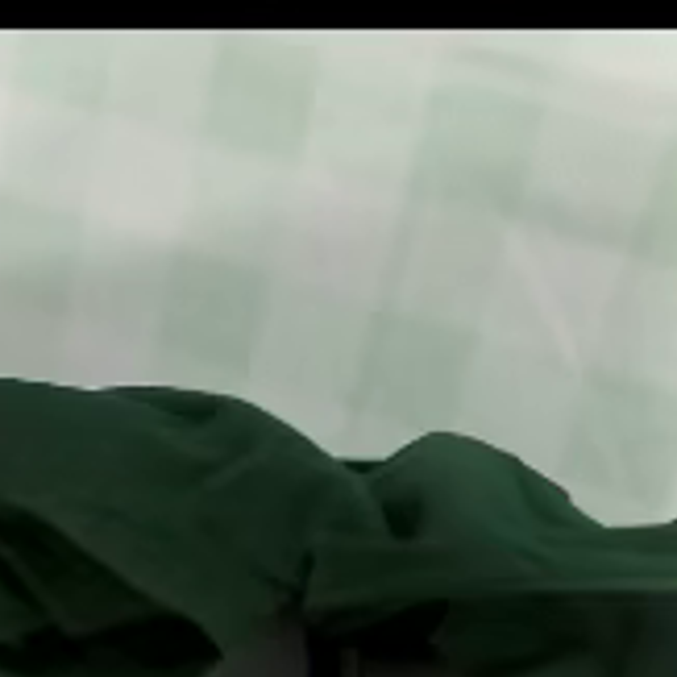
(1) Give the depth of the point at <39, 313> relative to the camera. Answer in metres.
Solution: About 0.396 metres
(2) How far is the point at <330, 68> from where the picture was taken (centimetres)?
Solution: About 35.3 centimetres
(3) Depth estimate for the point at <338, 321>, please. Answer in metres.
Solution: About 0.362 metres
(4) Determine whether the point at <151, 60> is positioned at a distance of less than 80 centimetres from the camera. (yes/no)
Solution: Yes
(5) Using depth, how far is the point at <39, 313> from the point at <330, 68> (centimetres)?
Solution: About 15.5 centimetres
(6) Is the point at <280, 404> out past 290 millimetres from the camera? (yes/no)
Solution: Yes
